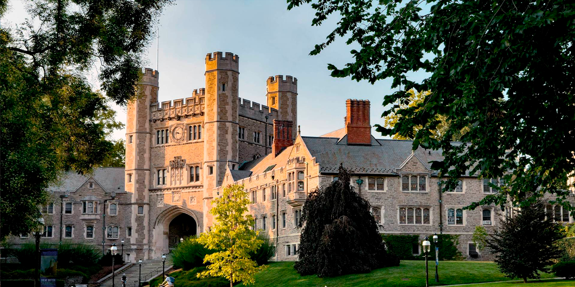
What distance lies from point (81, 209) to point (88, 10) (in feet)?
189

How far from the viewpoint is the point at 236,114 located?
233 feet

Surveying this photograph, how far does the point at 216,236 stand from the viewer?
4144 centimetres

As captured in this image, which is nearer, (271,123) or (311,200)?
(311,200)

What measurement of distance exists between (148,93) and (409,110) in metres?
64.9

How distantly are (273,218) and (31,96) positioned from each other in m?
35.5

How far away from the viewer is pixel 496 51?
12203mm

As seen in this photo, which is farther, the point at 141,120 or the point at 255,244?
the point at 141,120

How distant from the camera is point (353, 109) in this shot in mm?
49125

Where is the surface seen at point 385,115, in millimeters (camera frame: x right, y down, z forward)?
(1994, -570, 14305)

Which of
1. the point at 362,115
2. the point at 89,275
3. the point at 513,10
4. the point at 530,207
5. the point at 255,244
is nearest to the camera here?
the point at 513,10

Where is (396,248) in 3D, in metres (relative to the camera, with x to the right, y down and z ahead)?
(7.19, 6.95, 46.47)

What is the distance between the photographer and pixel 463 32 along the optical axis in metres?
13.7

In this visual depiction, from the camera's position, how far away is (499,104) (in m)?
15.7

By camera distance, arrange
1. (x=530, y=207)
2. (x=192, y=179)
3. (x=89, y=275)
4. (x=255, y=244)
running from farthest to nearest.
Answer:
(x=192, y=179), (x=89, y=275), (x=255, y=244), (x=530, y=207)

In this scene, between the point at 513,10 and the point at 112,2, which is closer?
the point at 513,10

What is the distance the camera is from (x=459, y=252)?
1848 inches

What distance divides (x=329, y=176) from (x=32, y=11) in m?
28.7

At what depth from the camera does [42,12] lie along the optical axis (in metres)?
21.6

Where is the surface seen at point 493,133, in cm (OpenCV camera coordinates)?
(429, -20, 1471)

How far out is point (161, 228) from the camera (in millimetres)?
74375

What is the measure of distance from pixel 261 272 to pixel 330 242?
9.21 m

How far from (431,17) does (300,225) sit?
95.2 feet
